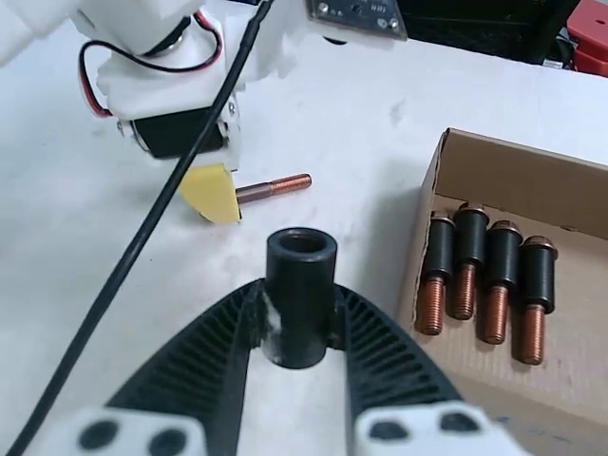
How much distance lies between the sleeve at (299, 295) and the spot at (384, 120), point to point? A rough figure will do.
24 centimeters

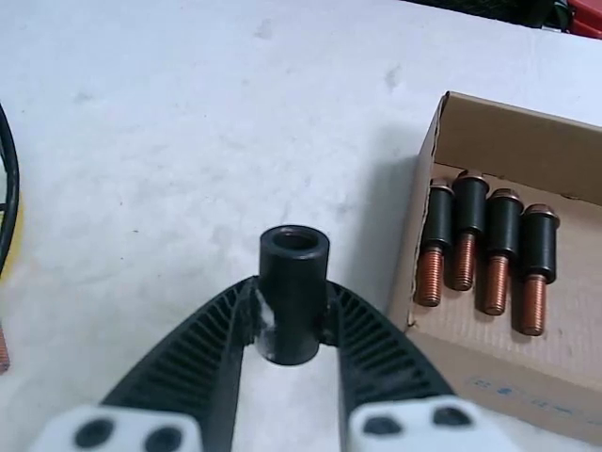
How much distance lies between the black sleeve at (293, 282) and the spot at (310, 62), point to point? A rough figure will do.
25 centimeters

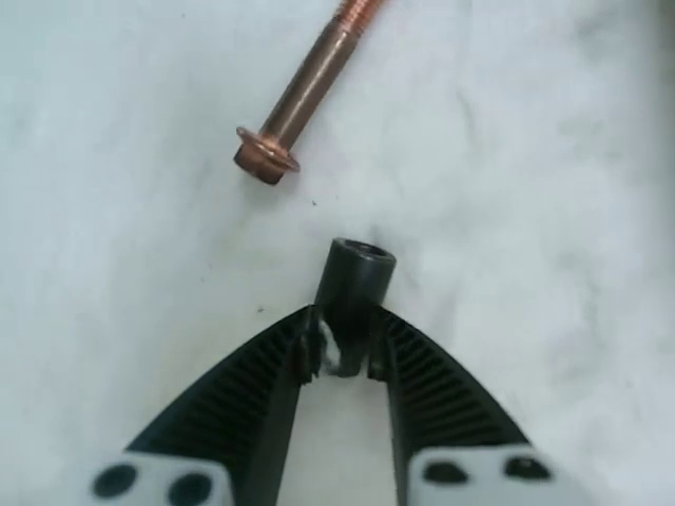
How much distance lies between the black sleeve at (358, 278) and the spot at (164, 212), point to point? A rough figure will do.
7 centimeters

